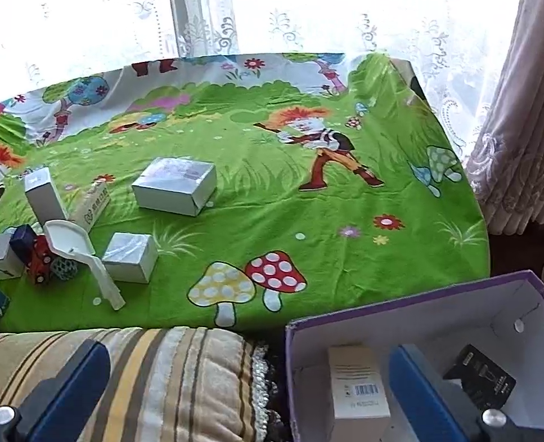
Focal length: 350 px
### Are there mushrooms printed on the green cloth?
Yes, there are.

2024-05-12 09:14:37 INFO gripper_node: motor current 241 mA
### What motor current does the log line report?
241 mA

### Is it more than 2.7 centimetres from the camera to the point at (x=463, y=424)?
yep

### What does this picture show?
A green cartoon-print cloth holds small boxes and a white scoop-like item, with a striped cushion and an open bin in front and lace curtains behind.

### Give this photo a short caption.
Small boxes on a colorful cloth

